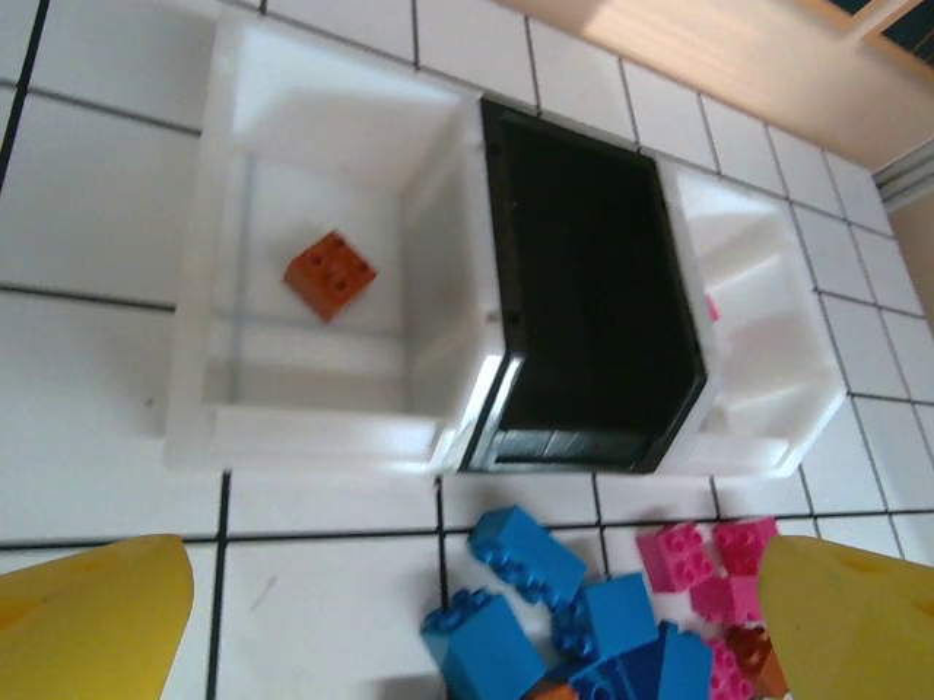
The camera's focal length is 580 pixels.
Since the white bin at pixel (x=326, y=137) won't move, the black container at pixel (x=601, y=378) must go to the left in the image to meet it.
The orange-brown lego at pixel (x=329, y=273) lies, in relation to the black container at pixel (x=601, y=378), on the left side of it in the image.
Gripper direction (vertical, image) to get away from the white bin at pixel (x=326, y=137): down.
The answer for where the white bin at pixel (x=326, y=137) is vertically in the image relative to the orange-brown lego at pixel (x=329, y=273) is up.
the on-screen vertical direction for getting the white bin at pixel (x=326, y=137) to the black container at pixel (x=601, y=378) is down
